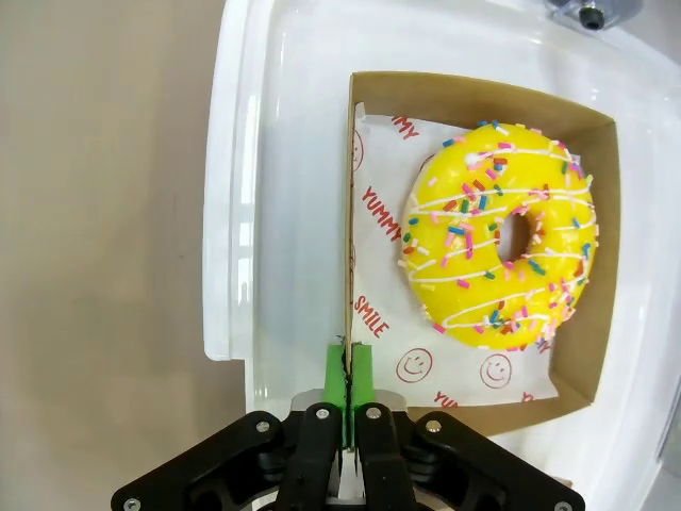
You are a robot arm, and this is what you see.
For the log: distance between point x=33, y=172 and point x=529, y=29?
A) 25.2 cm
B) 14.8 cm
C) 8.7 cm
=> A
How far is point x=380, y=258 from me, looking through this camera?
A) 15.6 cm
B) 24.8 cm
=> A
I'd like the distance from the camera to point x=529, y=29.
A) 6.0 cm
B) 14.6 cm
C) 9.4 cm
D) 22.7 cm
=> B
